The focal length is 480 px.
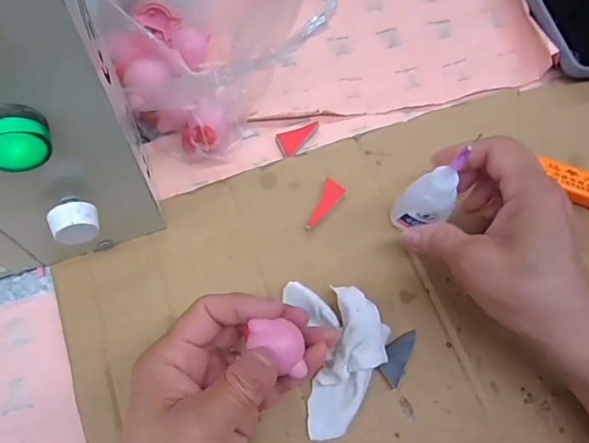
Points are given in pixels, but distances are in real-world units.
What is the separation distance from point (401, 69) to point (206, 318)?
268 mm

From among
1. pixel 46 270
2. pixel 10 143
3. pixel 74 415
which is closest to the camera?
pixel 10 143

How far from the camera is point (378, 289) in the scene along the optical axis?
32.5cm

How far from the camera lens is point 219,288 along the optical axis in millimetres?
319

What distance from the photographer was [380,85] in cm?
39.7

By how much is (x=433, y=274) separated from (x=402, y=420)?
9.6 cm

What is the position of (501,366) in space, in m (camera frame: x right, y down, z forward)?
(0.129, 0.091, 0.309)

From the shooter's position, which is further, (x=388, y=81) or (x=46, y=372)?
(x=388, y=81)

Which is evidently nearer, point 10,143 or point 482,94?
point 10,143

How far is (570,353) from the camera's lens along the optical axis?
0.255 m

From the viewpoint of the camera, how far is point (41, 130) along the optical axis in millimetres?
193

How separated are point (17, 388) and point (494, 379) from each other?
298 millimetres

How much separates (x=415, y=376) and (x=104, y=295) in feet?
0.676

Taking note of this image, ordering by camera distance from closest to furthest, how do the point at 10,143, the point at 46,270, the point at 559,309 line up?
the point at 10,143, the point at 559,309, the point at 46,270

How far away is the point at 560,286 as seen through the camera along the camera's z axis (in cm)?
25.7

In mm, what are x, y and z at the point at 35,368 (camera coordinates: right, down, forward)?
(-165, 94, 291)

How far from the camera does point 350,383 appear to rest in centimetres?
29.1

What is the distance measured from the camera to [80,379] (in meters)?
0.288

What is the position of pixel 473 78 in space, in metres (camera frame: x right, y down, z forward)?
(0.140, -0.112, 0.403)

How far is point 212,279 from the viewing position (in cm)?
32.2

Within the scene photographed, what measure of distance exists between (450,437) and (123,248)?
0.240 meters

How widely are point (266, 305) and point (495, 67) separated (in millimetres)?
289

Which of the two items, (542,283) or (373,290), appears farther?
(373,290)
